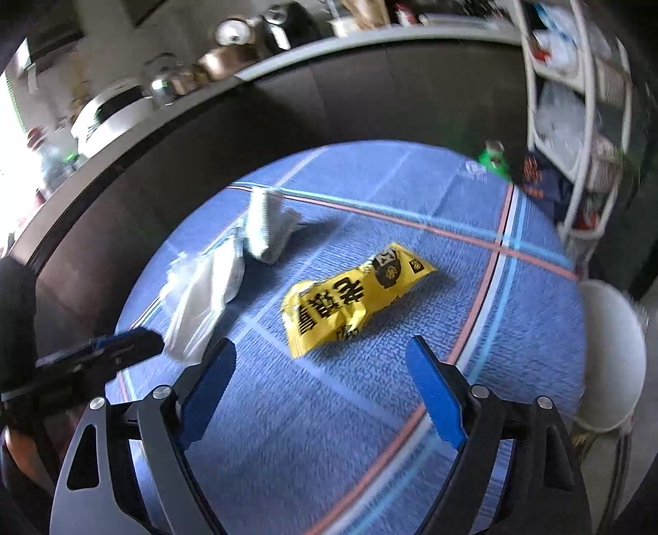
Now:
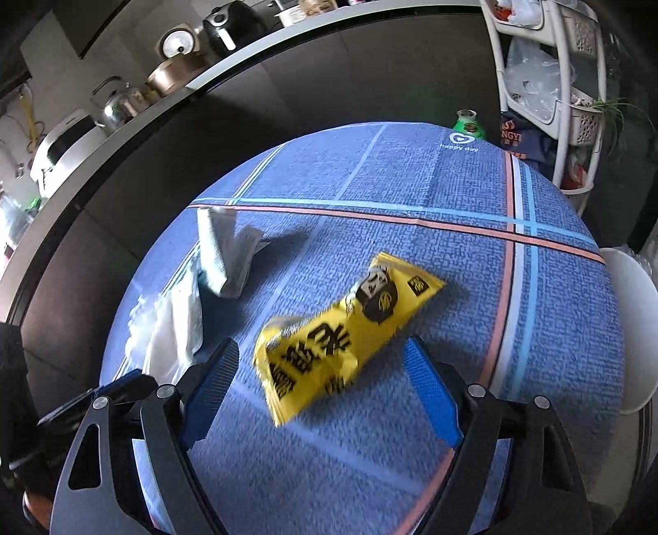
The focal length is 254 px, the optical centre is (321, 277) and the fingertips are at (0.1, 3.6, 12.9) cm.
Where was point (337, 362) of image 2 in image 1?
[350, 311]
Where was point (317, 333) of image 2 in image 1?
[340, 285]
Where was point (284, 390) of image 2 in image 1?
[305, 328]
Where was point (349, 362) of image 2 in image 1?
[359, 312]
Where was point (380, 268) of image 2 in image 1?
[391, 249]
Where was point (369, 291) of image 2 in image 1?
[381, 261]
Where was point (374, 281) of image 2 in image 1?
[385, 256]
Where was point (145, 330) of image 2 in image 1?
[182, 280]
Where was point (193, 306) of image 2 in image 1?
[234, 264]
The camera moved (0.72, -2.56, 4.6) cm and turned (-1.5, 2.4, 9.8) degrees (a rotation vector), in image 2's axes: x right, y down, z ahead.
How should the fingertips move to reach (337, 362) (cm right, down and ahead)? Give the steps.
In image 1: (350, 311)
Lens distortion: small
With the camera's turn undone = (350, 311) rotated by (1.5, -2.4, -9.8) degrees = (344, 300)
Parallax in y = 300 - 362 = -62 px
Pixels from centre = 300 - 277 = 23 px
Depth = (focal length * move down - pixels from centre * move ahead) / parallax = (254 * (-2.56) - 23 * 4.6) / (-62) = (-650.24 - 105.8) / (-62) = -756.04 / (-62) = 12.2 cm
Right of the camera ≈ 0.8 cm
Down from the camera ≈ 4.3 cm
Offset = (right, down, depth) - fingertips = (0.8, 4.3, 12.2) - (0.1, 3.6, 12.9) = (0.7, 0.7, -0.7) cm
Between the fingers? yes
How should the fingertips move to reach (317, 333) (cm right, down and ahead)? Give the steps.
In image 1: (340, 285)
Lens distortion: small
With the camera's turn undone = (340, 285) rotated by (1.5, -2.4, -9.8) degrees = (330, 276)
Parallax in y = 276 - 333 = -57 px
Pixels from centre = 276 - 277 = -1 px
Depth = (focal length * move down - pixels from centre * move ahead) / parallax = (254 * (-2.56) - (-1) * 4.6) / (-57) = (-650.24 - (-4.6)) / (-57) = -645.64 / (-57) = 11.3 cm
Right of the camera = (x - centre x) * depth / focal length = (317 - 321) * 11.3 / 254 = -0.2 cm
Down from the camera = (y - centre y) * depth / focal length = (333 - 277) * 11.3 / 254 = 2.5 cm
Offset = (right, down, depth) - fingertips = (-0.2, 2.5, 11.3) - (0.1, 3.6, 12.9) = (-0.3, -1.1, -1.6) cm
Between the fingers? maybe
